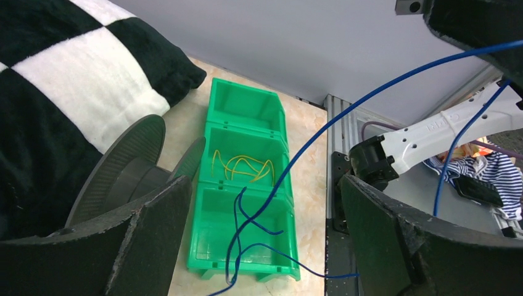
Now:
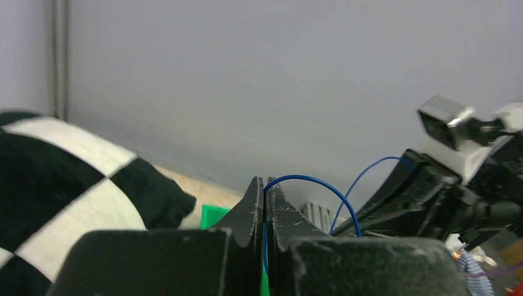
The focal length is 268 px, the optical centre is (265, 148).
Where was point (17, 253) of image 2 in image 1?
[14, 68]
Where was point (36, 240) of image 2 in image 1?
[32, 62]
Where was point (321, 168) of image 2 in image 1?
[343, 52]
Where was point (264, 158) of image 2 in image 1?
[281, 41]
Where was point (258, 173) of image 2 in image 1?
[275, 60]
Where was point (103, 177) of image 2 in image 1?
[100, 25]
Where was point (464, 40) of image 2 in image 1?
out of view
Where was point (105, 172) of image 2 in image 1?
[101, 20]
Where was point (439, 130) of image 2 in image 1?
moved
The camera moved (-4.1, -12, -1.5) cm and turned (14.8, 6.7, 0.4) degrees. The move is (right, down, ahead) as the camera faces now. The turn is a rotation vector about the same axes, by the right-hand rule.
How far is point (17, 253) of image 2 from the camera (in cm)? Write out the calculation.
In image 1: (14, 68)
Lens distortion: small
Corrected for the turn = (14, 68) rotated by (-14.8, -6.7, -0.4) degrees = (-39, 136)
Disparity in y = 136 - 253 = -117 px
Pixels from centre = 136 - 148 = -12 px
Depth = (focal length · move down - pixels from centre · move ahead) / disparity = (268 · (-12) - (-12) · (-1.5)) / (-117) = (-3216 - 18) / (-117) = -3234 / (-117) = 27.6 cm
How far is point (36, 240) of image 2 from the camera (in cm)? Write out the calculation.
In image 1: (32, 62)
Lens distortion: small
Corrected for the turn = (32, 62) rotated by (-14.8, -6.7, -0.4) degrees = (-16, 130)
Disparity in y = 130 - 240 = -110 px
Pixels from centre = 130 - 148 = -18 px
Depth = (focal length · move down - pixels from centre · move ahead) / disparity = (268 · (-12) - (-18) · (-1.5)) / (-110) = (-3216 - 27) / (-110) = -3243 / (-110) = 29.5 cm
